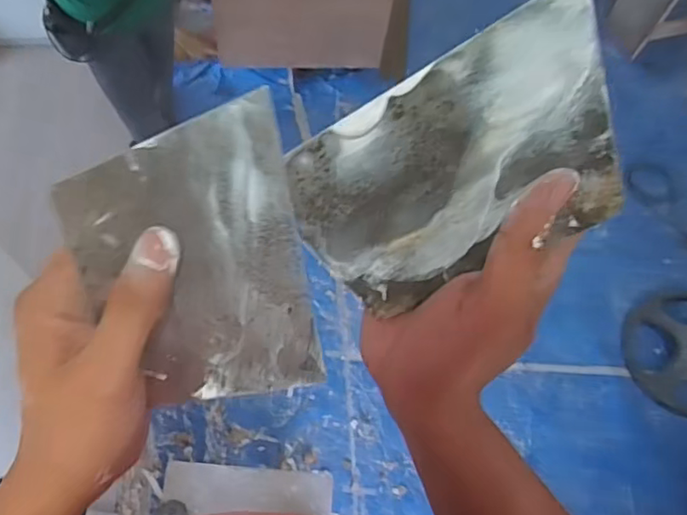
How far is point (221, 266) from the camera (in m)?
0.271
